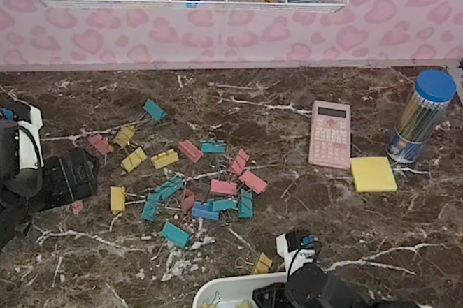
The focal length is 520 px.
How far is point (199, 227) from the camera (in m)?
0.970
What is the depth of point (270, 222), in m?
0.978
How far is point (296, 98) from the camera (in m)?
1.175
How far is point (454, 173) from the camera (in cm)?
104.5
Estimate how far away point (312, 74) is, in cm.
121.8
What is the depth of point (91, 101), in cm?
117.7
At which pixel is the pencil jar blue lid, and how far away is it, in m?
(433, 91), 0.913 m
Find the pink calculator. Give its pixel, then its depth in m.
(329, 135), 1.082 m
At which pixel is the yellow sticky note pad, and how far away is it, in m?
(370, 175), 1.035 m
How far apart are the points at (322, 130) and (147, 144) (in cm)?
36.8
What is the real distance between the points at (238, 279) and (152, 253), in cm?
17.5
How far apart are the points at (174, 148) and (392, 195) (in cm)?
43.8
